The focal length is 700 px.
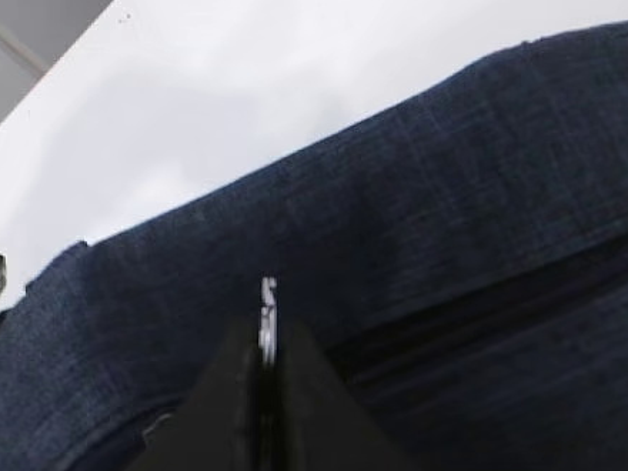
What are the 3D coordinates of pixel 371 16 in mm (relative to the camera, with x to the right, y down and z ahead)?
(42, -160, 513)

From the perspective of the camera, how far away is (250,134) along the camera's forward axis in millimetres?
511

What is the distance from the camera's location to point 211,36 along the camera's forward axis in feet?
1.981

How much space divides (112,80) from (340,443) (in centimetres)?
62.7

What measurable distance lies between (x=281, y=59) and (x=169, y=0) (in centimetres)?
20.1

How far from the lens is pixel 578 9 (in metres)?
0.424

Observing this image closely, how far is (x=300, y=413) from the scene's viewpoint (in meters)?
0.087

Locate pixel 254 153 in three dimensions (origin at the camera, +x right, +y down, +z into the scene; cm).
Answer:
(-4.2, -5.9, 49.8)

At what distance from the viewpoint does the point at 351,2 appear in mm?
533

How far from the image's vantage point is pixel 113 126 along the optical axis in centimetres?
61.3

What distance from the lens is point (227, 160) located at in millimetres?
510

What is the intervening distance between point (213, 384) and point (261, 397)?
0.036ft

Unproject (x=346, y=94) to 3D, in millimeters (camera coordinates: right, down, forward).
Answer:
(22, -97, 482)

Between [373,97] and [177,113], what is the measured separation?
18.4 centimetres

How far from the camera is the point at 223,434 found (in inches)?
3.23

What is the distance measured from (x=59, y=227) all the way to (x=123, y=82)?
155 mm

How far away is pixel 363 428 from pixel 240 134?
448 mm

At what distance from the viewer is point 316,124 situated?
481 mm
